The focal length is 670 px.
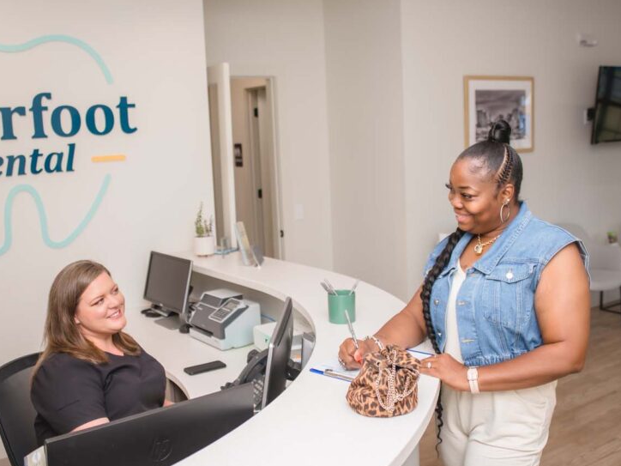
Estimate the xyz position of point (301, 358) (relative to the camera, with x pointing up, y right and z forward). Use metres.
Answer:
(-0.47, -0.03, 2.51)

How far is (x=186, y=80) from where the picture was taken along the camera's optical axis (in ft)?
13.8

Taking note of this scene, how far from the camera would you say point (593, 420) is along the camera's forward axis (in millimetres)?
3992

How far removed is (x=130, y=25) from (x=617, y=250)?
4.41 meters

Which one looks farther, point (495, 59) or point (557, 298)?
point (495, 59)

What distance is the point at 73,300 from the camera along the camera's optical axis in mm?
2070

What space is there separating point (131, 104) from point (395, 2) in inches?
81.1

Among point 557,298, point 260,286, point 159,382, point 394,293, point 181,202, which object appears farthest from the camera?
point 394,293

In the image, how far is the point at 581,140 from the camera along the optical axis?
6197mm

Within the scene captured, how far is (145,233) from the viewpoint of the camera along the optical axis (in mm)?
4140

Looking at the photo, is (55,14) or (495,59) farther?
(495,59)

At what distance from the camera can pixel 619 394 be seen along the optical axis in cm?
438

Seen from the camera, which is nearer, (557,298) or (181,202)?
(557,298)

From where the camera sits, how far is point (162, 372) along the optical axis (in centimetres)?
225

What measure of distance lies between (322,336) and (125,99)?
89.4 inches

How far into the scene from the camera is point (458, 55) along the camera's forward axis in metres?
5.16

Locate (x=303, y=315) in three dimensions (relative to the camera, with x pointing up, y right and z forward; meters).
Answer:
(-0.36, -0.03, 2.93)

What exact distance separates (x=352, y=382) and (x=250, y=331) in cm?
167

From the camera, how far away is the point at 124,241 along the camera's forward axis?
4.06 m

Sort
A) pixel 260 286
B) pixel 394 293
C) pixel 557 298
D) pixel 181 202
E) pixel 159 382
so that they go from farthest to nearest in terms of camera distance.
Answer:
1. pixel 394 293
2. pixel 181 202
3. pixel 260 286
4. pixel 159 382
5. pixel 557 298

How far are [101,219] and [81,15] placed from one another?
3.87ft

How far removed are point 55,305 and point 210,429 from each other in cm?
78

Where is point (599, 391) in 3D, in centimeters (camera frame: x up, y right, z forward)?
(-104, 189, 443)
